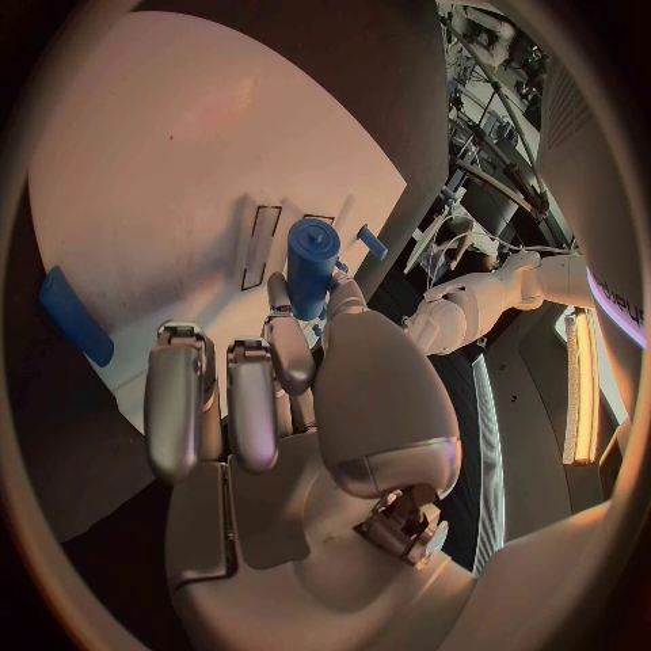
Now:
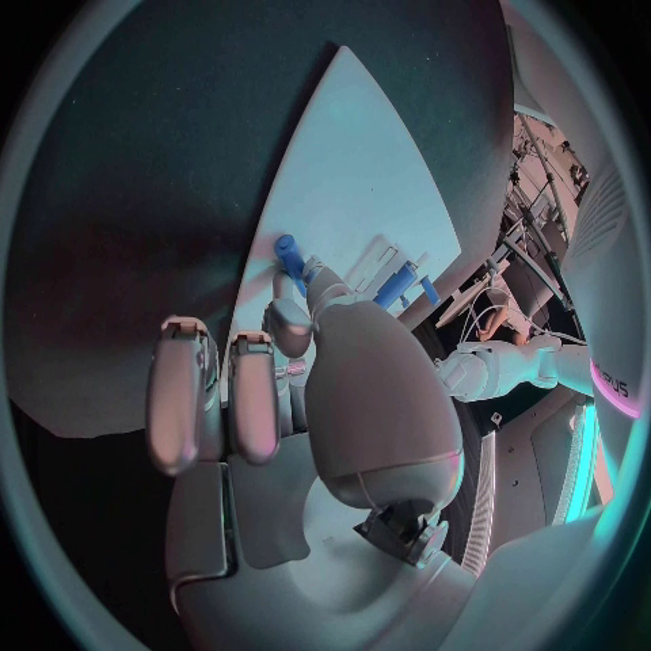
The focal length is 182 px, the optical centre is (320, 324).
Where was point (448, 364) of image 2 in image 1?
[417, 320]
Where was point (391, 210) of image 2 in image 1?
[240, 155]
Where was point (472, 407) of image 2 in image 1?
hidden
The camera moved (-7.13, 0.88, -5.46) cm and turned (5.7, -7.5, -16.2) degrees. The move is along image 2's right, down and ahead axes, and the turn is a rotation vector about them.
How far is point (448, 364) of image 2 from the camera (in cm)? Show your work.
Same point in image 1: (417, 320)
Lens distortion: too large to triangulate
Estimated depth: about 34.3 cm
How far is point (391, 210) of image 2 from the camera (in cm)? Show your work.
Same point in image 1: (240, 155)
Lens distortion: too large to triangulate
Estimated depth: about 13.7 cm
